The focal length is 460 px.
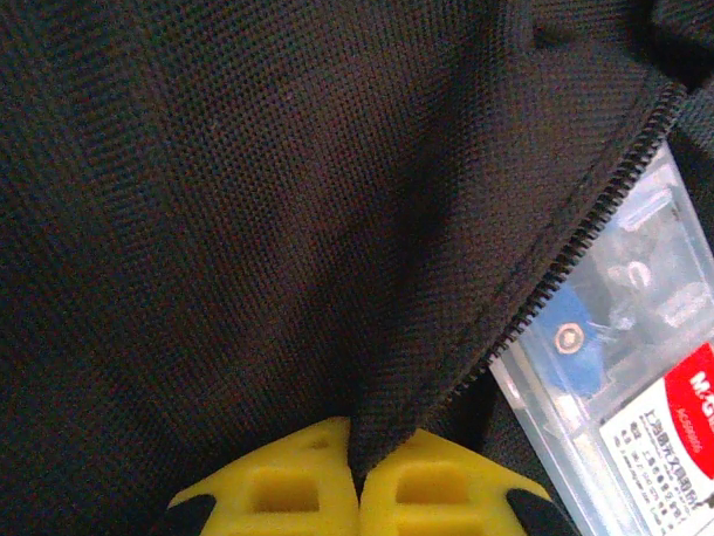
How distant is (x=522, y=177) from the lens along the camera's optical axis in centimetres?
8.4

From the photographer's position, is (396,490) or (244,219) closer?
(396,490)

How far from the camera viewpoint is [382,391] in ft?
0.27

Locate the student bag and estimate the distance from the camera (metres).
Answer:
(213, 226), 0.090 metres

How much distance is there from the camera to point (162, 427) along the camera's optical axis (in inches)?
3.69

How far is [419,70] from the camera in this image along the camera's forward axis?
9.5 cm

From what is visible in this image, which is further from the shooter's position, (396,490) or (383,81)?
(383,81)

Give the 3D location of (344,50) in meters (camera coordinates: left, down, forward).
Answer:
(0.002, -0.042, 0.089)

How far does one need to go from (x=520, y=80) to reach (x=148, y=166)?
70mm

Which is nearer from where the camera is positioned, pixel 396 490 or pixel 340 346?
pixel 396 490

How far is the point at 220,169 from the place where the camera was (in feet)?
0.29

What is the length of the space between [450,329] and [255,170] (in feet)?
0.16

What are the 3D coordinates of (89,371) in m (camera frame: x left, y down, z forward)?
(0.052, 0.020, 0.088)

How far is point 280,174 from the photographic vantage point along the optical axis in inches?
3.64

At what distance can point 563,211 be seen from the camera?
0.08m

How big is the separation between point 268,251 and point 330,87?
0.04 m

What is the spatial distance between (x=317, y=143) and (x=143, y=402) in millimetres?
63

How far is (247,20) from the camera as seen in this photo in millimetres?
80

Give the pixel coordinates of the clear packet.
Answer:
(634,390)
